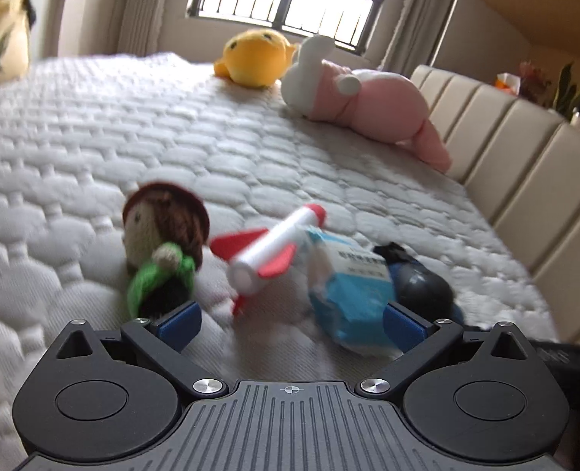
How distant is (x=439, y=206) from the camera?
1.653 ft

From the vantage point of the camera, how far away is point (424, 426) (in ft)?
0.145

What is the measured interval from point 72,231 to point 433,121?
1.092 metres

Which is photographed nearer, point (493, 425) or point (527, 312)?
point (493, 425)

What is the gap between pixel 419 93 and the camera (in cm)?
62.1

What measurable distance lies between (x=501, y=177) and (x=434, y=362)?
28.10 inches

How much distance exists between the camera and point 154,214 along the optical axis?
0.195 metres

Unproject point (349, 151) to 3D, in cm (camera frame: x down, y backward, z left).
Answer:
(-18.3, -59.1, -13.0)

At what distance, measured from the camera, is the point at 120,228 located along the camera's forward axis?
9.66 inches

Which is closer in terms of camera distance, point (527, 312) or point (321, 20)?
point (527, 312)

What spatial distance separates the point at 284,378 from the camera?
18.0cm

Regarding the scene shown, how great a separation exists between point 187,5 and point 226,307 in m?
2.214

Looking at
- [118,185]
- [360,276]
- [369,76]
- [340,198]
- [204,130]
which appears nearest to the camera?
[360,276]

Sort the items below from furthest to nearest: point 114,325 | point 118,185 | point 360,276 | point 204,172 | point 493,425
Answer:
point 204,172
point 118,185
point 360,276
point 114,325
point 493,425

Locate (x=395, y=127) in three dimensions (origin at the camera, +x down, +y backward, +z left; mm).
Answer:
(-276, -659, -271)

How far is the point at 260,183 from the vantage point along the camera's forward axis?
0.386 m

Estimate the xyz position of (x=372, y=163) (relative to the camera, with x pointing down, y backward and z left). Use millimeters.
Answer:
(-152, -573, -173)

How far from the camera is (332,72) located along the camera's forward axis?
1.935 ft

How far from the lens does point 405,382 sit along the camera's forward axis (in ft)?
0.206

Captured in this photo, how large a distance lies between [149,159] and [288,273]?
0.258 metres

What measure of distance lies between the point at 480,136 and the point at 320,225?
2.242ft

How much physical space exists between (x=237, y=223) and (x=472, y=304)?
1.011 feet

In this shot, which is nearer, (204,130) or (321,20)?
(204,130)
